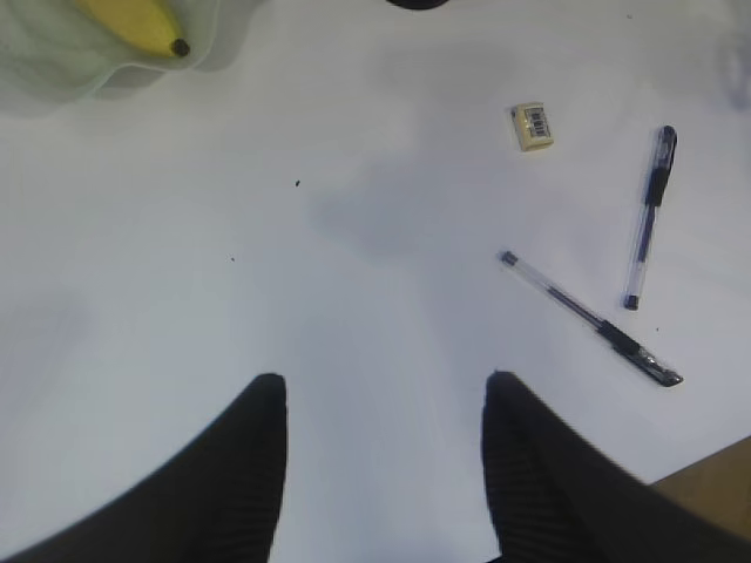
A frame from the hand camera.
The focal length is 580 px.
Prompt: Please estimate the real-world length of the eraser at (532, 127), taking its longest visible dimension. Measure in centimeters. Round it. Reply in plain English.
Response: In real life, the eraser at (532, 127) is about 4 centimeters long.

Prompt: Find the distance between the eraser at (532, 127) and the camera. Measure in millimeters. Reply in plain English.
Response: The distance between the lens and the eraser at (532, 127) is 418 millimeters.

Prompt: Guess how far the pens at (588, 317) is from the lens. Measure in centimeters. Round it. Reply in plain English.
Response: The pens at (588, 317) sits 40 centimeters from the camera.

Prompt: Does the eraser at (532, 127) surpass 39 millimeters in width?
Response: no

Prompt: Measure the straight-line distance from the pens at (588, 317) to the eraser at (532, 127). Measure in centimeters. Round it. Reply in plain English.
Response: The actual distance between the pens at (588, 317) and the eraser at (532, 127) is close to 14 centimeters.

